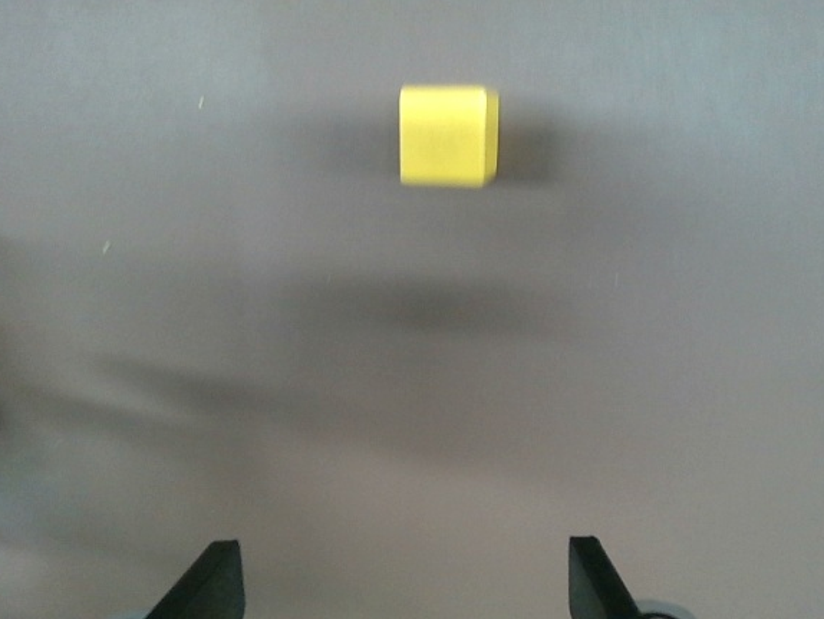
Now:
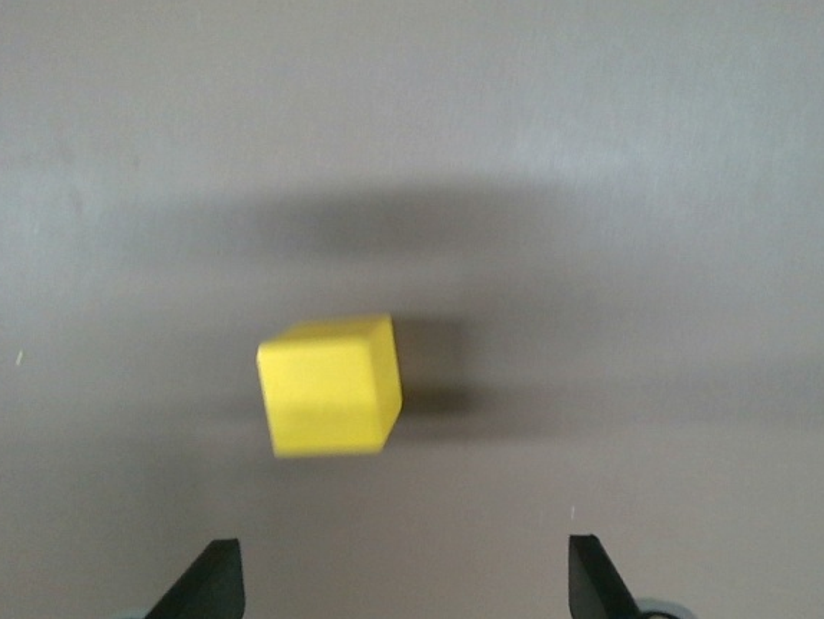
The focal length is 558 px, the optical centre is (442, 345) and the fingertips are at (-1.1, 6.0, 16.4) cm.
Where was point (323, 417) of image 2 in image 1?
[442, 153]
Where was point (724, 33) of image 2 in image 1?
out of view
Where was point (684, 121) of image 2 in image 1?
out of view
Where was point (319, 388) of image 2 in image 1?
[443, 129]
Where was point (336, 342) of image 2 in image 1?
[463, 93]
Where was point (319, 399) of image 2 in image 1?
[441, 139]
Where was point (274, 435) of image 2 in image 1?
[402, 164]
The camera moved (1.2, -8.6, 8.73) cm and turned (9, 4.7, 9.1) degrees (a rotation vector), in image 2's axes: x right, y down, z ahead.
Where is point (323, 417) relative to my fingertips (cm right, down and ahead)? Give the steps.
Same point in image 1: (442, 153)
Lens distortion: small
Without the rotation = (442, 153) rotated by (-9, -4.7, -9.1) degrees = (375, 252)
Disparity in y = 252 − 417 = -165 px
Pixels from centre = 252 − 345 = -93 px
Depth = (focal length × move down − pixels from centre × move ahead) / disparity = (558 × (-8.6) − (-93) × 8.73) / (-165) = (-4798.8 − (-811.89)) / (-165) = -3986.91 / (-165) = 24.2 cm
Right of the camera = (x − centre x) × depth / focal length = (323 − 442) × 24.2 / 558 = -5.2 cm
Down from the camera = (y − centre y) × depth / focal length = (417 − 345) × 24.2 / 558 = 3.1 cm
From the fingertips = (right, down, depth) − fingertips = (-5.2, 3.1, 24.2) − (-1.1, 6.0, 16.4) = (-4.1, -2.9, 7.8) cm
Between the fingers? no
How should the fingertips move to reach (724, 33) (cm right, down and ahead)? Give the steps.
Same point in image 1: out of view, so can't triangulate
Depth ≈ 22.6 cm
Right of the camera ≈ 11.6 cm
Down from the camera ≈ -12.8 cm
From the fingertips = (right, down, depth) − fingertips = (11.6, -12.8, 22.6) − (-1.1, 6.0, 16.4) = (12.7, -18.8, 6.2) cm
Between the fingers? no
